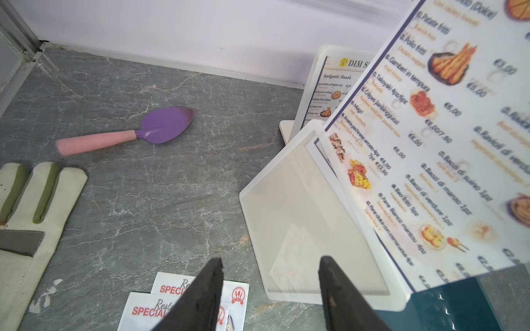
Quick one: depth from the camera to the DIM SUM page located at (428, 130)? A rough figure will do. 134 mm
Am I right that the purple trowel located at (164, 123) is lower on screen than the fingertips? no
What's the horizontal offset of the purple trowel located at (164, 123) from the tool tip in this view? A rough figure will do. left 206 mm
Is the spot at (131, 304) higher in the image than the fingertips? no
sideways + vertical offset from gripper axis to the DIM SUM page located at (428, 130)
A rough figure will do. right 116 mm; up 47 mm
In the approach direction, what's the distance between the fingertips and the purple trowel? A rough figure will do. 305 mm
